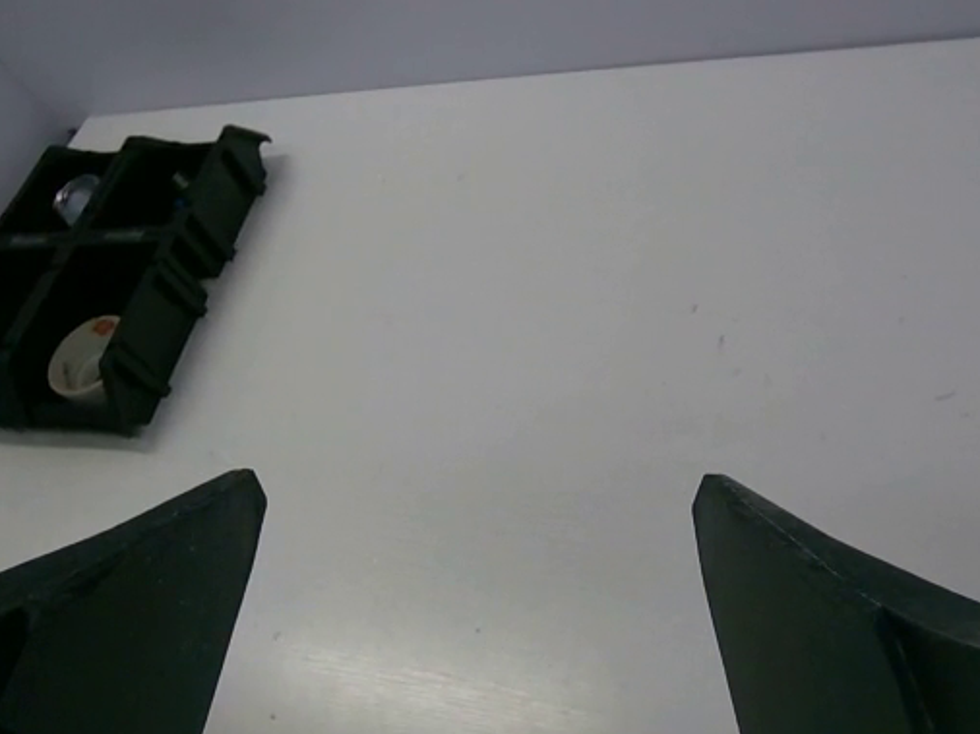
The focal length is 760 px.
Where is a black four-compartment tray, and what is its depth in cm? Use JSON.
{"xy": [157, 229], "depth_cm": 67.9}
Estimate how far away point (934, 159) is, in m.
0.586
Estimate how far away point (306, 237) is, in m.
0.738
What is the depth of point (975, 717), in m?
0.062
